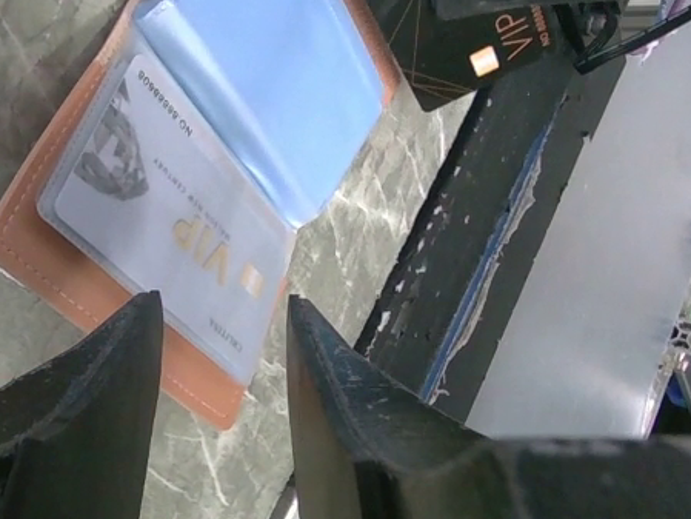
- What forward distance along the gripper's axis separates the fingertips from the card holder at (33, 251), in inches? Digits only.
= 0.5
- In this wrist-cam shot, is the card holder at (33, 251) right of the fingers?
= No.
